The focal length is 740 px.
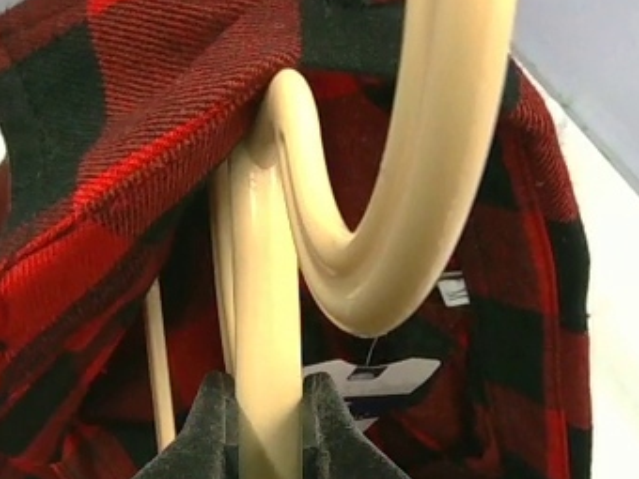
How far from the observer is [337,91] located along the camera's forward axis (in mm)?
119

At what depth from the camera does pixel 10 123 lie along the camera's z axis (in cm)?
12.9

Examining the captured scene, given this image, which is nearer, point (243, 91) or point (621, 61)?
point (243, 91)

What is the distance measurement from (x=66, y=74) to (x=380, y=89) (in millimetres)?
53

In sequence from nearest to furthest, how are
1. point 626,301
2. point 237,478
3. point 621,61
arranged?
point 237,478
point 626,301
point 621,61

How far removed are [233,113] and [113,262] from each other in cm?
3.1

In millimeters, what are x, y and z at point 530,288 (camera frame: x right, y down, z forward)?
(45, 11, 159)

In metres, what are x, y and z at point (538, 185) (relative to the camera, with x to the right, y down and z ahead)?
(0.041, -0.010, 0.144)

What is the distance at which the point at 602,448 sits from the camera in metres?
0.46

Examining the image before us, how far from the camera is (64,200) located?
0.366ft

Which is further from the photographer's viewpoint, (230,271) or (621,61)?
(621,61)

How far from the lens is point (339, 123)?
0.411ft

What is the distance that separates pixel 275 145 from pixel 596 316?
471mm

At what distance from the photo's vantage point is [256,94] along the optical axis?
0.11 meters

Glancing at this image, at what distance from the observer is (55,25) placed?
12.8 cm

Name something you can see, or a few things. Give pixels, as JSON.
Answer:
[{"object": "hanger", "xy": [418, 132]}]

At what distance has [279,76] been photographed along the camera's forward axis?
0.11 m

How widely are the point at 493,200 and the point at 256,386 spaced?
0.203 feet
